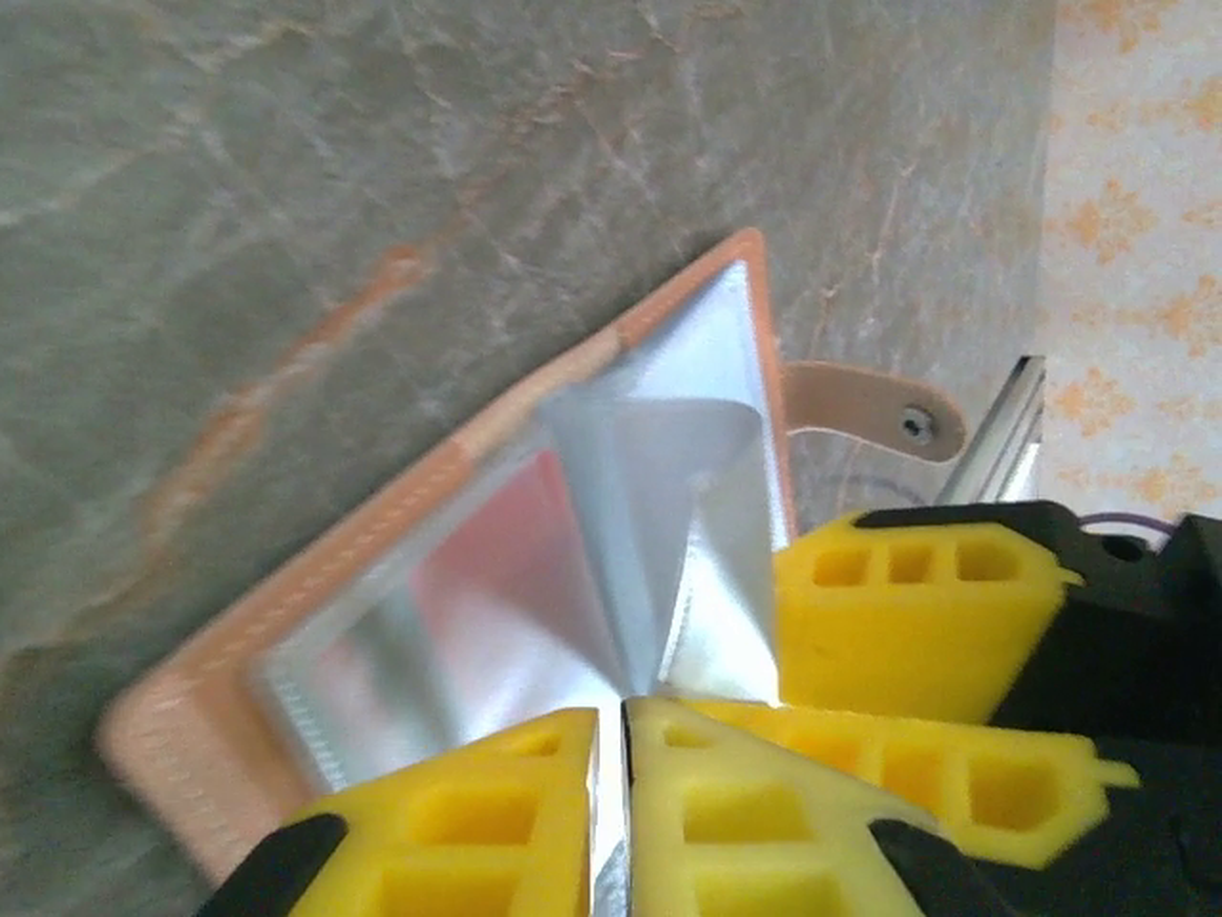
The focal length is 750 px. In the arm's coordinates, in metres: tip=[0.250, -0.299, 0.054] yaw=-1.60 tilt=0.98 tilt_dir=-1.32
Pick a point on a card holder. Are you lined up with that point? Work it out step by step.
Card holder: at (209, 707)
Spot straight below the gripper: (433, 667)
Gap right in the image: about -0.032 m
Gap up in the image: about 0.008 m (measured in the arm's xy plane; from this camera angle, the point appears below the landing spot)
Image right, in the arm's axes = (cos(yaw), sin(yaw)) = (cos(-1.60), sin(-1.60)) = (-0.029, -1.000)
Image up, in the arm's axes = (-sin(yaw), cos(yaw)) = (1.000, -0.029)
Move = gap right * image right + gap up * image up = -0.032 * (-0.029, -1.000) + 0.008 * (1.000, -0.029) = (0.009, 0.032) m
Target = tip + move = (0.250, -0.299) + (0.009, 0.032) = (0.259, -0.267) m
Distance to move = sqrt(0.009^2 + 0.032^2) = 0.033 m
Lined up (within 0.02 m)? 0.033 >= 0.02, so no
